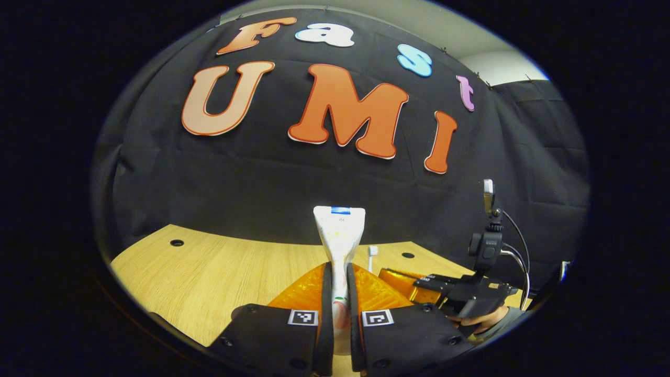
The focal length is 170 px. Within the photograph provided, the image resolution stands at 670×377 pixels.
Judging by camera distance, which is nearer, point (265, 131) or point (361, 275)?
point (361, 275)

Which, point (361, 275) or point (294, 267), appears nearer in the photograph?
point (361, 275)

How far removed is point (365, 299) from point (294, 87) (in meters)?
0.56

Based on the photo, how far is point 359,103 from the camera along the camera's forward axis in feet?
1.52

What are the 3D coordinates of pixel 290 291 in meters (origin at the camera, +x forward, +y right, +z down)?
(0.087, -0.029, 0.073)

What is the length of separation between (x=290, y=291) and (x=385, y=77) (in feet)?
2.25

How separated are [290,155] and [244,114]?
0.21 m

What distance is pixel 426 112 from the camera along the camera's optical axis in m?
0.53

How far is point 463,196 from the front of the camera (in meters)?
0.71

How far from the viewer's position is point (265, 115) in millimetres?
416

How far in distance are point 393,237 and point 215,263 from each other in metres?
0.67

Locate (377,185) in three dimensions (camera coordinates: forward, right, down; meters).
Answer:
(0.577, 0.148, -0.026)

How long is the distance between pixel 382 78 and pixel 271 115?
41.1 cm

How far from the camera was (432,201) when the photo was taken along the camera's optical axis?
665mm

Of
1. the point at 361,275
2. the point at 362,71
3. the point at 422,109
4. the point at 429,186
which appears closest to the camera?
the point at 361,275

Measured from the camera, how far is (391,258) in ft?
1.68

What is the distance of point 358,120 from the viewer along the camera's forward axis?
18.93 inches

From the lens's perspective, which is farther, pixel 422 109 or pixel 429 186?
pixel 429 186

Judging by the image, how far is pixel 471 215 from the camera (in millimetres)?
649

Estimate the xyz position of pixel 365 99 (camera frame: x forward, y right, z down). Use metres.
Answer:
(0.462, 0.098, -0.339)

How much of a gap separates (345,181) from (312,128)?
218 millimetres

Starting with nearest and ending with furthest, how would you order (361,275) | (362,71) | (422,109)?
(361,275) < (362,71) < (422,109)

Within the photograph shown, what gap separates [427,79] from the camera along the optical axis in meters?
0.48
